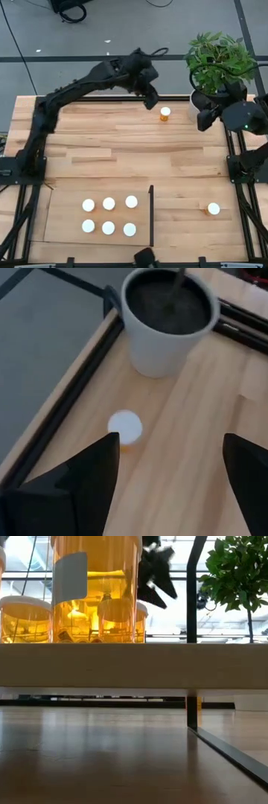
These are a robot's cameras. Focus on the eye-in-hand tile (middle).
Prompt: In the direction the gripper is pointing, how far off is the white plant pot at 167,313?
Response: about 25.9 centimetres

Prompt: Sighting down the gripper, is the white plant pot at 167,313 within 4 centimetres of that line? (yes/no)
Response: no

